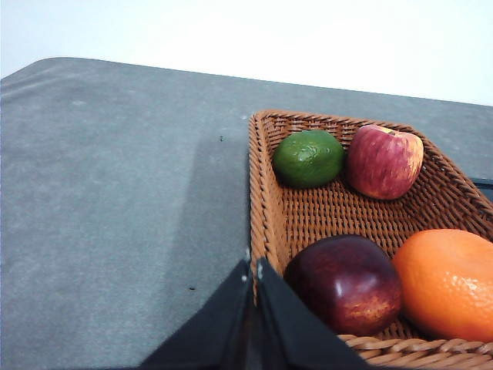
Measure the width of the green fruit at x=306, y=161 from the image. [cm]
7.2 centimeters
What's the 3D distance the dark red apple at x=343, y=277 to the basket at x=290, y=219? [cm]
12.9 centimeters
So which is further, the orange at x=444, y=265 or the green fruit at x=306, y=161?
the green fruit
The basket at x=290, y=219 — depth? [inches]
12.5 inches
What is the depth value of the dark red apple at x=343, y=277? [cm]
19.1 centimeters
